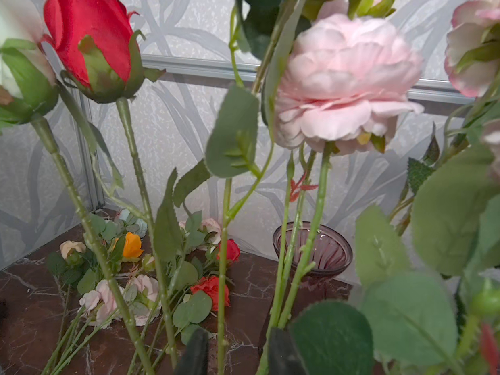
How far are the fingers' ends from the stem at <122, 105>? Answer: 13.3 centimetres
